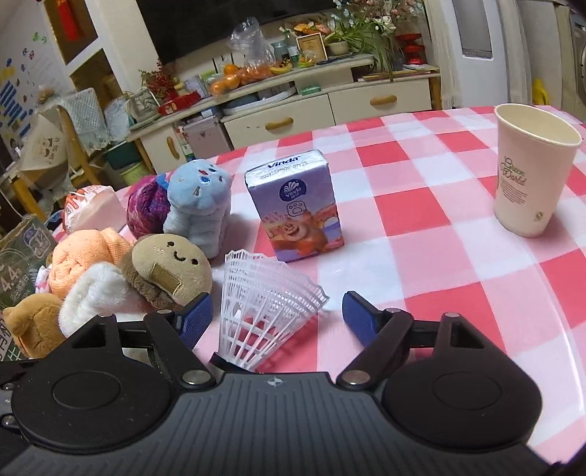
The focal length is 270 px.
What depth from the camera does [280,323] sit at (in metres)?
0.105

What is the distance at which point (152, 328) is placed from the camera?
2.94 inches

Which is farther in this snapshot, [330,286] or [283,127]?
[283,127]

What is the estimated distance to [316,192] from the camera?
0.466 ft

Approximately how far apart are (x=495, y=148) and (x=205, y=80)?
4.872ft

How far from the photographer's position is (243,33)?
1.097 metres

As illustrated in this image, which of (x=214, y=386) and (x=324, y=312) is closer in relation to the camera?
(x=214, y=386)

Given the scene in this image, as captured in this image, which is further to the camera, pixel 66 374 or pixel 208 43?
pixel 208 43

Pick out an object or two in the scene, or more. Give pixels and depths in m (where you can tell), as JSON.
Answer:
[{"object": "shuttlecock", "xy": [264, 311], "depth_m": 0.105}, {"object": "paper cup", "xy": [531, 176]}]

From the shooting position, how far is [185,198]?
165mm

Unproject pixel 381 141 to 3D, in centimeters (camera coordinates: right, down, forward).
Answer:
(10.8, -9.3, 25.9)

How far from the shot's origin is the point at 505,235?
123mm

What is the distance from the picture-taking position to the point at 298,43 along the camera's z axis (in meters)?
1.079

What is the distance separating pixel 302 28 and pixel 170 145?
3.106 feet

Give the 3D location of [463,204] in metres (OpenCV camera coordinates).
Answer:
(0.127, -0.018, 0.155)

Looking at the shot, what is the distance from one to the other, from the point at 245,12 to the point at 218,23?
154 mm

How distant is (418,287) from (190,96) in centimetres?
141.9

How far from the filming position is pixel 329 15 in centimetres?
104.3
